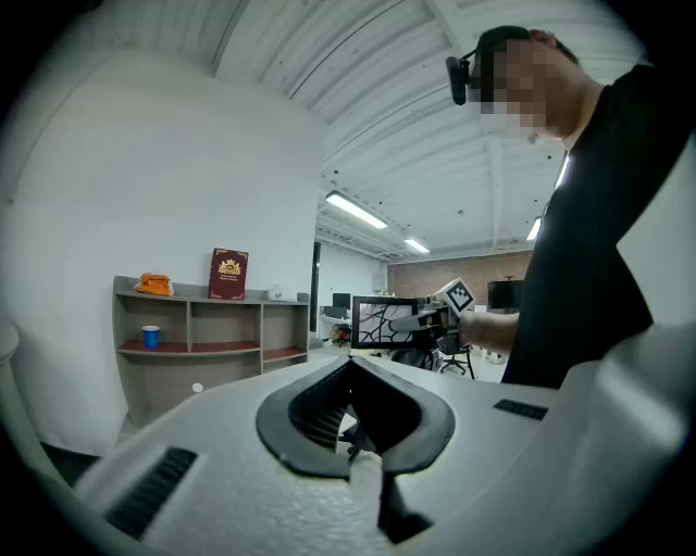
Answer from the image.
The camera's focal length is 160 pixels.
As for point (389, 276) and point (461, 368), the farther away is point (389, 276).
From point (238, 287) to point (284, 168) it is 81.4 centimeters.
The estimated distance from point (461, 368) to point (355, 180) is 355.6 centimeters.
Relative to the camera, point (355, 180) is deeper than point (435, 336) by 191.0 centimeters.
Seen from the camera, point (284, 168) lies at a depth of 93.6 centimeters.
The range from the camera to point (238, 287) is 66.9 centimeters.
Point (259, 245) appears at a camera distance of 82.3 centimeters.
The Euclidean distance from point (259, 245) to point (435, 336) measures 89.2 centimeters.
